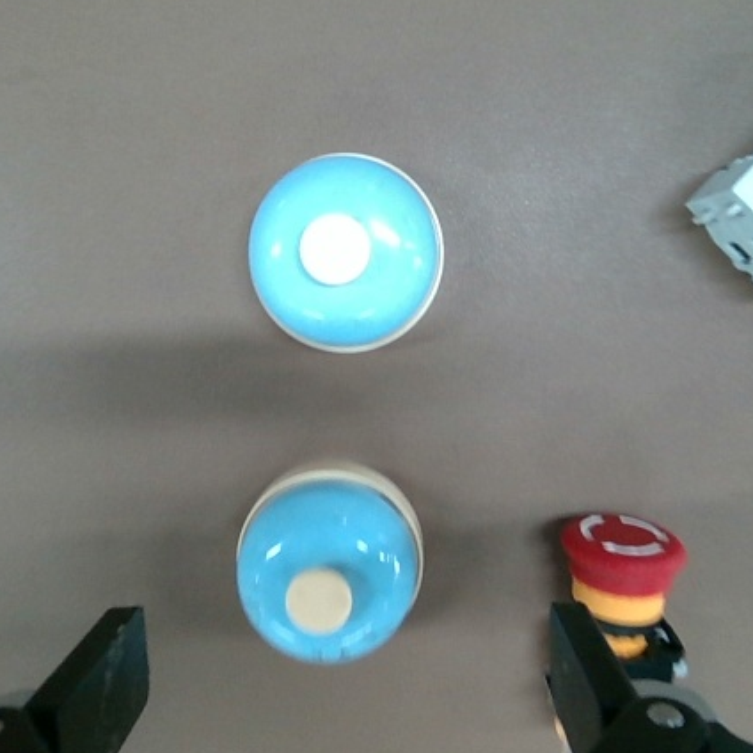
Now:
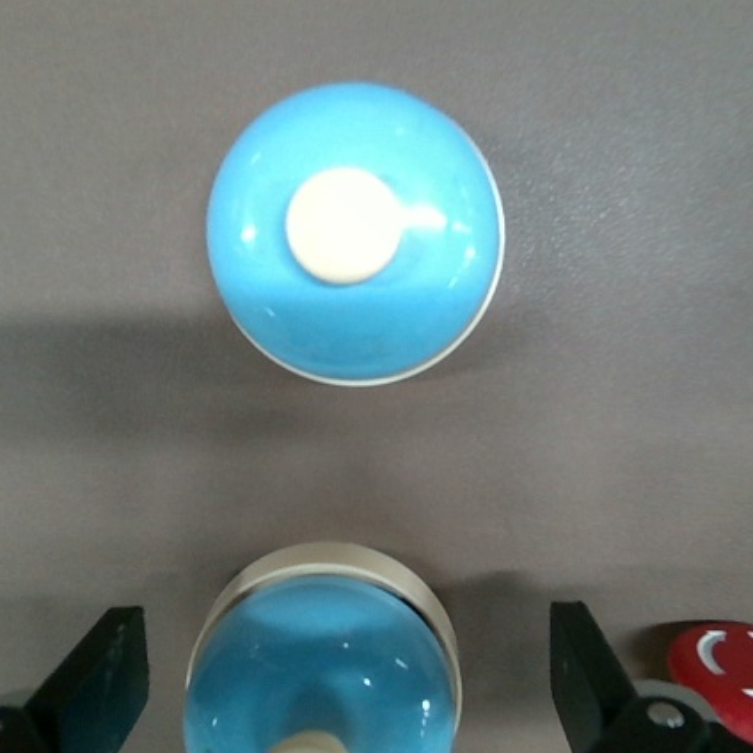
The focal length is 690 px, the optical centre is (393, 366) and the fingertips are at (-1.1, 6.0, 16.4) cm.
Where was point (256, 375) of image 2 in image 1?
[280, 347]
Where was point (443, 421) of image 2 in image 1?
[407, 376]
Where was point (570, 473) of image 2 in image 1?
[497, 412]
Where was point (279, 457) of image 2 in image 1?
[296, 402]
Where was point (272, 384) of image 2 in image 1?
[291, 352]
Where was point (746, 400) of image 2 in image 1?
[617, 359]
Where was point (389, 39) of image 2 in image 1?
[366, 119]
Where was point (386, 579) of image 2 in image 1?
[370, 481]
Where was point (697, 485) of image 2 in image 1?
[583, 419]
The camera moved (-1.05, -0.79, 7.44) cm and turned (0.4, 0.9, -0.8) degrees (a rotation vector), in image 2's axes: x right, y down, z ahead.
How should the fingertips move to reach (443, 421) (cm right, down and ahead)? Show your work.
In image 1: (407, 376)
Lens distortion: small
Without the rotation = (407, 376) rotated by (-0.4, -0.9, 0.8) degrees = (396, 381)
Shift in x = 396 - 443 = -47 px
Pixels from centre = 396 - 393 = 3 px
Depth = (focal length * move right - pixels from centre * move ahead) / shift = (690 * (-1.05) - 3 * 7.44) / (-47) = (-724.5 - 22.32) / (-47) = -746.82 / (-47) = 15.9 cm
Right of the camera = (x - centre x) * depth / focal length = (443 - 393) * 15.9 / 690 = 1.2 cm
Down from the camera = (y - centre y) * depth / focal length = (421 - 366) * 15.9 / 690 = 1.3 cm
Offset = (right, down, depth) - fingertips = (1.2, 1.3, 15.9) - (-1.1, 6.0, 16.4) = (2.3, -4.7, -0.5) cm
Between the fingers? no
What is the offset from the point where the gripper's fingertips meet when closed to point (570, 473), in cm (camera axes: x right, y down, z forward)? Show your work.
In image 1: (497, 412)
Lens distortion: small
Without the rotation = (497, 412) rotated by (-0.4, -0.9, 0.8) degrees = (485, 418)
Shift in x = 485 - 570 = -85 px
Pixels from centre = 485 - 393 = 92 px
Depth = (focal length * move right - pixels from centre * move ahead) / shift = (690 * (-1.05) - 92 * 7.44) / (-85) = (-724.5 - 684.48) / (-85) = -1408.98 / (-85) = 16.6 cm
Right of the camera = (x - centre x) * depth / focal length = (570 - 393) * 16.6 / 690 = 4.3 cm
Down from the camera = (y - centre y) * depth / focal length = (473 - 366) * 16.6 / 690 = 2.6 cm
Offset = (right, down, depth) - fingertips = (4.3, 2.6, 16.6) - (-1.1, 6.0, 16.4) = (5.4, -3.4, 0.2) cm
Between the fingers? no
